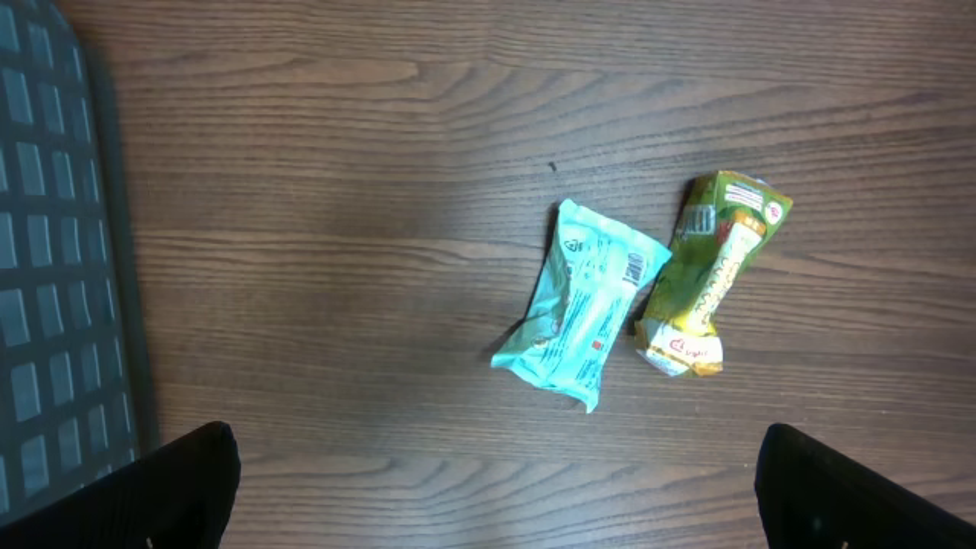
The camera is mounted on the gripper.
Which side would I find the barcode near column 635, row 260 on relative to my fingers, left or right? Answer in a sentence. Relative to my fingers, the barcode near column 635, row 260 is on my right.
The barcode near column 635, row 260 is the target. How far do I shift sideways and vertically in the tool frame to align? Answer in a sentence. The sideways and vertical offset from the gripper's axis to the barcode near column 635, row 260 is 0.097 meters right and 0.063 meters down.
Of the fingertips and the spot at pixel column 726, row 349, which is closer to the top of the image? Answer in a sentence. The spot at pixel column 726, row 349 is closer to the top edge than the fingertips.
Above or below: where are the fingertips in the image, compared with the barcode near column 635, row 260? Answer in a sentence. The fingertips appear below the barcode near column 635, row 260 in the image.
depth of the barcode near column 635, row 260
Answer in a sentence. In this image, the depth of the barcode near column 635, row 260 is roughly 0.330 meters.
